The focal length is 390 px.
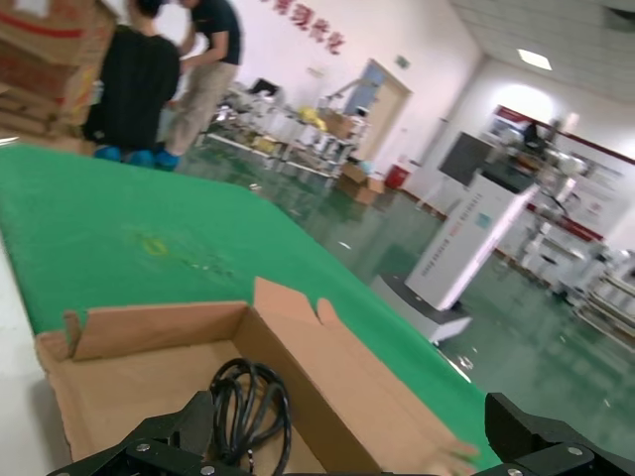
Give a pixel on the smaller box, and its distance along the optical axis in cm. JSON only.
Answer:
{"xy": [149, 366], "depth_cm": 36.6}

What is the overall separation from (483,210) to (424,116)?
5277 mm

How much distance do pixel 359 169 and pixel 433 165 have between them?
7.389 ft

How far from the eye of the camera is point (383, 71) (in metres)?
6.154

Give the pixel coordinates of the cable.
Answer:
[248, 403]

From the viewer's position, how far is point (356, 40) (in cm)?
560.3

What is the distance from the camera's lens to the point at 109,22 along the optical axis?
1599 millimetres

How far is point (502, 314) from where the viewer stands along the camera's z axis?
4.073m

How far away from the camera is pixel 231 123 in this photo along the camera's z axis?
449.5cm

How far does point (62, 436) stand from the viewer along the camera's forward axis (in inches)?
11.05

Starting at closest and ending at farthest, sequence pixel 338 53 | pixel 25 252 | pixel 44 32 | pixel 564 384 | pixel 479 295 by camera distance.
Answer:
pixel 25 252 < pixel 44 32 < pixel 564 384 < pixel 479 295 < pixel 338 53

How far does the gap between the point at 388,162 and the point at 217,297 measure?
6955 mm

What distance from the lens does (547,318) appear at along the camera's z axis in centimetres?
474.3

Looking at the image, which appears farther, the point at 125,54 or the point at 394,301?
the point at 394,301

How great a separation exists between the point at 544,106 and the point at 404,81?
231.3cm

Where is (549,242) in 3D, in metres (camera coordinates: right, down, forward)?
(3.524, 0.034, 5.924)

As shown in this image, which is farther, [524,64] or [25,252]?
[524,64]

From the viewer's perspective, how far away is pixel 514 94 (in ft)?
21.552

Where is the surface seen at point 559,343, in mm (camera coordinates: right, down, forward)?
(2545, 1100, 4092)
